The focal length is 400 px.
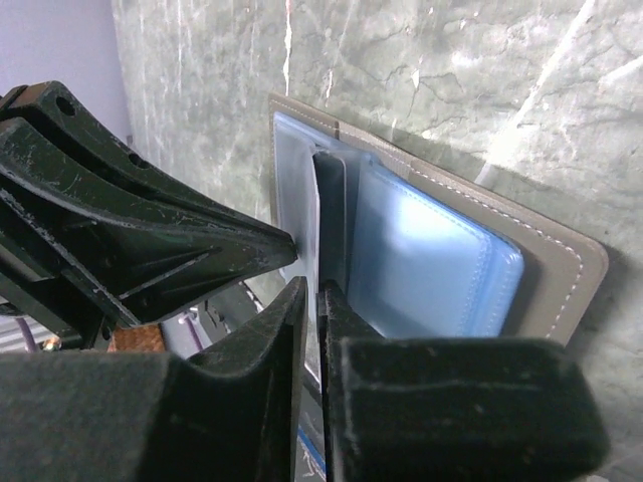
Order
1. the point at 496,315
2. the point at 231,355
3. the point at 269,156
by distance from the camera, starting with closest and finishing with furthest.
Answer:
the point at 231,355
the point at 496,315
the point at 269,156

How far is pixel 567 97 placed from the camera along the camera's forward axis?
88mm

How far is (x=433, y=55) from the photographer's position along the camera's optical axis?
116 mm

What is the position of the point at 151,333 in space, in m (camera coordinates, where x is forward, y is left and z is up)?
(0.738, 0.334, -0.180)

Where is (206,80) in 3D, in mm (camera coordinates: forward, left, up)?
(281, 88, 113)

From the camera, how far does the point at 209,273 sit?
188 millimetres

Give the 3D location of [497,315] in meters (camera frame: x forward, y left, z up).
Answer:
(0.103, -0.044, -0.020)

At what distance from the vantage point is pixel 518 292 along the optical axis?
10.5 centimetres

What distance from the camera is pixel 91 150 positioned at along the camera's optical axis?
152 mm

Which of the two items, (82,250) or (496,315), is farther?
(82,250)

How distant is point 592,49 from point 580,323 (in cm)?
6.3

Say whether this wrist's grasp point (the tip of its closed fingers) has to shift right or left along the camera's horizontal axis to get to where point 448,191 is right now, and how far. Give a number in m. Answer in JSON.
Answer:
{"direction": "right", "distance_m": 0.039}

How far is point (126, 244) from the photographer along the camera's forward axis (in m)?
0.17

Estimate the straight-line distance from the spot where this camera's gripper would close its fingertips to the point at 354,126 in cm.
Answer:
6.2

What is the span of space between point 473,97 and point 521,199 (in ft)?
0.10

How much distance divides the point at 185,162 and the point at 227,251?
9.15 inches

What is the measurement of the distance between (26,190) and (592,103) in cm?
16.7

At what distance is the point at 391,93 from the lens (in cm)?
13.4

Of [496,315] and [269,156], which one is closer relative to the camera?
[496,315]

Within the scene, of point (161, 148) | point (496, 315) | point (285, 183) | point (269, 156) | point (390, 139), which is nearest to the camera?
point (496, 315)

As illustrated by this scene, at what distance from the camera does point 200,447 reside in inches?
1.69

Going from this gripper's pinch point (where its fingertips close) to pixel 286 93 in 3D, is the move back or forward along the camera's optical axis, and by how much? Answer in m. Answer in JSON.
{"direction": "forward", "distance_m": 0.042}

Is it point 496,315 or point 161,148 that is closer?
point 496,315

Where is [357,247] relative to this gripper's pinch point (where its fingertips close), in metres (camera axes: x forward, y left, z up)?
(0.001, -0.014, 0.013)

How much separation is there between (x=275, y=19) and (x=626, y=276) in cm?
17.6

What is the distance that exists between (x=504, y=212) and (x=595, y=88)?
34 mm

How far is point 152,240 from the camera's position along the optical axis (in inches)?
6.62
